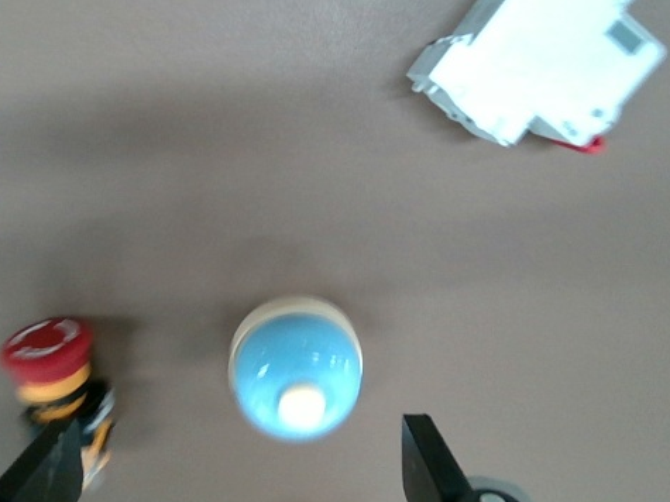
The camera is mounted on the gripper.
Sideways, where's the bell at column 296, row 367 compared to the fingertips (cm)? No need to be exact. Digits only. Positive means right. +2
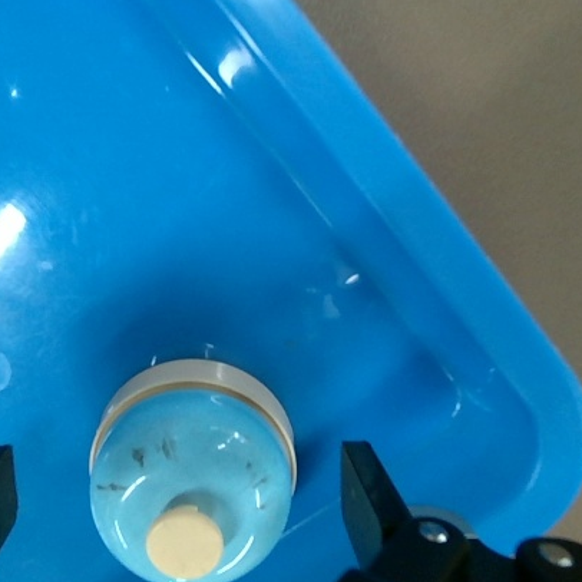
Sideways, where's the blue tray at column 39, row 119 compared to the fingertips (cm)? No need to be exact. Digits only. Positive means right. -4
